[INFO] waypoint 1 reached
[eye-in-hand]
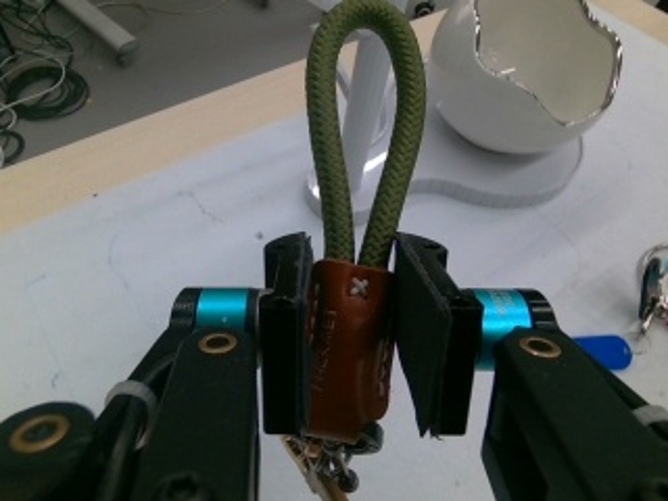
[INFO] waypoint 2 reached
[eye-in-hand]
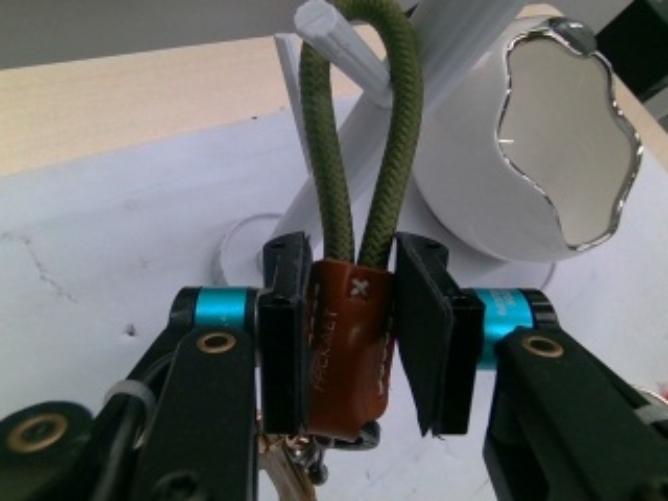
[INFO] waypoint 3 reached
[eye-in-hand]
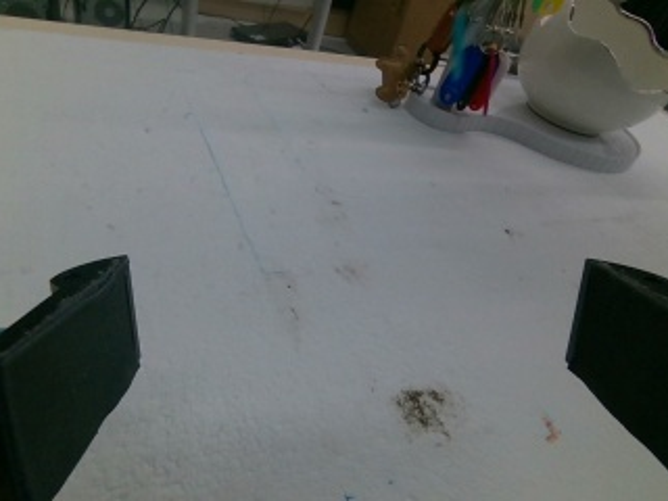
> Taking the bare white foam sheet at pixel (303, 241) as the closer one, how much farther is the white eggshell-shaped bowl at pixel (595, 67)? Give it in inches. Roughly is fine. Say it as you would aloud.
Six inches
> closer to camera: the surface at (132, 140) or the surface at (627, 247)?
The surface at (132, 140)
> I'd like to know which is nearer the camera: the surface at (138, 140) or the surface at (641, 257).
The surface at (138, 140)
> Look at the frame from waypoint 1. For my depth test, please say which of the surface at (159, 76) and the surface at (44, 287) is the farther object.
The surface at (159, 76)
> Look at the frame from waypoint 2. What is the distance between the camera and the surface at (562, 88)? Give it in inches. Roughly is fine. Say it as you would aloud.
Eleven inches
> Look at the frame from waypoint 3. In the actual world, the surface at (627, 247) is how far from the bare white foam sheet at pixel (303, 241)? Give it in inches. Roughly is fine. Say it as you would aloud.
Nine inches
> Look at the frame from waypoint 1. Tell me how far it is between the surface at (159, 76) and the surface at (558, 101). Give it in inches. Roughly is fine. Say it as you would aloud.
Fifty inches
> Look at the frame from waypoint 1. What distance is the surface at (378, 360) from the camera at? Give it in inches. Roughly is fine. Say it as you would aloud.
Four inches
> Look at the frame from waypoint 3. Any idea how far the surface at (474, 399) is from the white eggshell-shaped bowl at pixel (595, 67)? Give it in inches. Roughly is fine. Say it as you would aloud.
Thirteen inches
